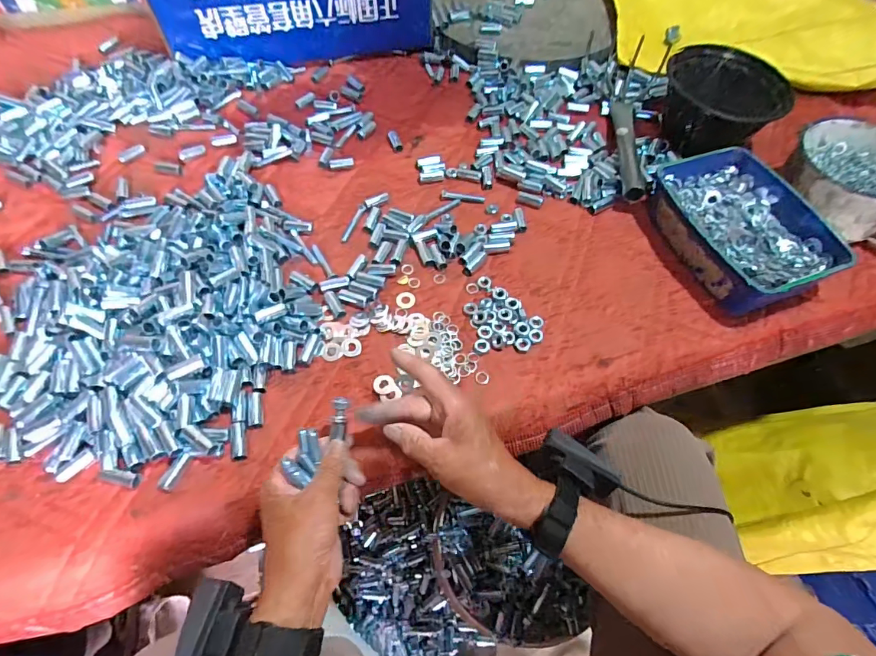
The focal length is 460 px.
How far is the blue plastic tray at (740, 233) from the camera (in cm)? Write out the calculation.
Endpoints: (686, 159), (799, 295)
Physical size: about 21.2 cm
Size in pixels = sqrt((799 - 686)^2 + (295 - 159)^2) = 177 px
Distance from the camera = focal length * physical size / size in pixels = 460 * 21.2 / 177 = 55.1 cm
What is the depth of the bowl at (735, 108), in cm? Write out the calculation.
Endpoints: (663, 103), (794, 103)
Physical size: about 18.2 cm
Size in pixels = 794 - 663 = 131 px
Distance from the camera = focal length * physical size / size in pixels = 460 * 18.2 / 131 = 63.9 cm
